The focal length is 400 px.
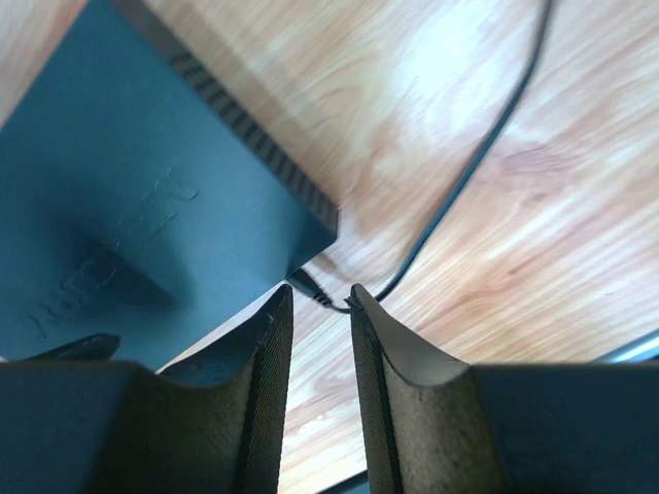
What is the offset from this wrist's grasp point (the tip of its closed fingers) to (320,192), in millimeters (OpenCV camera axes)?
(-1, -40, 4)

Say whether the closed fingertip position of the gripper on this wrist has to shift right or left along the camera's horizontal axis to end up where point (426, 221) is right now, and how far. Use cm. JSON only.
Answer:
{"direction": "right", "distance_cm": 4.2}

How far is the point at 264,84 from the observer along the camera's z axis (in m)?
0.14

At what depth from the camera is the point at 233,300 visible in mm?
154

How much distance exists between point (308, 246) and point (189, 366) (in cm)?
7.0

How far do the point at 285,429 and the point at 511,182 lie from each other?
18.4cm

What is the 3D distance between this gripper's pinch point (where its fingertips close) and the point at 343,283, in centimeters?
3.1

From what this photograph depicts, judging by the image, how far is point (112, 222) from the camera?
0.454 ft

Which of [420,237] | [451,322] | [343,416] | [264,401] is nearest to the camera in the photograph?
[264,401]

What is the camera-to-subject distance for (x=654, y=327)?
0.18 meters

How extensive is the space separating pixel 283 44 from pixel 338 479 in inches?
10.06

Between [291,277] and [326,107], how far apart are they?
65 mm

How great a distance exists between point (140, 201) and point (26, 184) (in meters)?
0.04

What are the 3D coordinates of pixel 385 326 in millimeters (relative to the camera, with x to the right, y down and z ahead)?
(16, 21, 105)

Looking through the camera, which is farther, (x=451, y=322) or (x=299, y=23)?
(x=451, y=322)

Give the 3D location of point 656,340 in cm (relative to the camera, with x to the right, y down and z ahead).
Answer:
(15.6, 4.5, 18.5)

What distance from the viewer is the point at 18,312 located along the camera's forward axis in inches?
6.42

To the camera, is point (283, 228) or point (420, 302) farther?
point (420, 302)

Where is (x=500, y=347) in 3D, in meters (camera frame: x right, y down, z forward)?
(0.086, 0.050, 0.193)

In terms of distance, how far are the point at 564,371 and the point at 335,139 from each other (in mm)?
124

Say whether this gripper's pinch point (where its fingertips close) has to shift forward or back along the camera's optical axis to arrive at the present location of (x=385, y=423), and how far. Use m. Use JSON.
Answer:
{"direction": "back", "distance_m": 0.081}

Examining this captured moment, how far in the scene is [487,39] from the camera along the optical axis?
12.7cm

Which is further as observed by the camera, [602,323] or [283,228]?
[602,323]

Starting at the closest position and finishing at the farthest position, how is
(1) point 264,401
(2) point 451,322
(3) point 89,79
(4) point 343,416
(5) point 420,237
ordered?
(1) point 264,401 < (3) point 89,79 < (5) point 420,237 < (2) point 451,322 < (4) point 343,416

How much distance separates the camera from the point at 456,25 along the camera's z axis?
12.5 cm

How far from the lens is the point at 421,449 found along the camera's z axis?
0.06m

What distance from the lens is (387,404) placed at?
0.217ft
